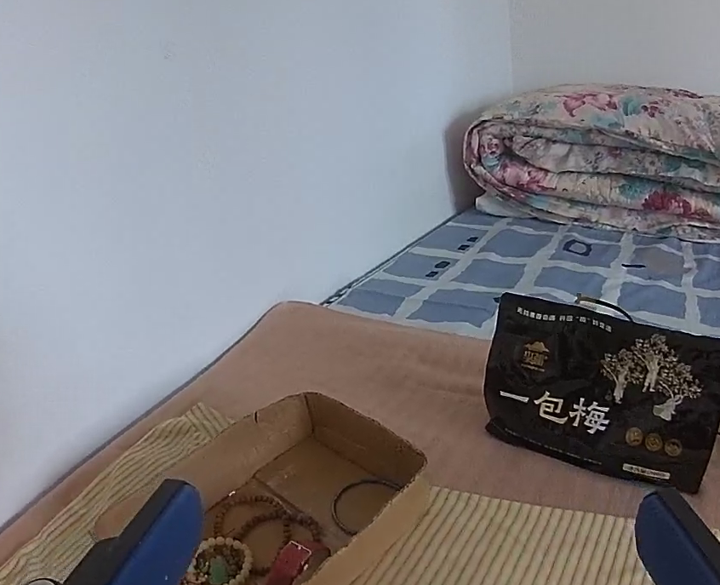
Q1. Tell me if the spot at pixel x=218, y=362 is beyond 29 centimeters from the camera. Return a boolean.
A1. True

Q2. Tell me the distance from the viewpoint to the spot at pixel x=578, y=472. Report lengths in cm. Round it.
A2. 46 centimeters

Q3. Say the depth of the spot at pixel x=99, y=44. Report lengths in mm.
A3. 496 millimeters

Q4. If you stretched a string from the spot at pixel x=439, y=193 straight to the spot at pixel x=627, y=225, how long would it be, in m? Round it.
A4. 0.46 meters

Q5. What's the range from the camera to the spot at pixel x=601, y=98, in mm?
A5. 1039 millimeters

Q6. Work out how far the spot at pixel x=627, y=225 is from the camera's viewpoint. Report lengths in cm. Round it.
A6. 109 centimeters

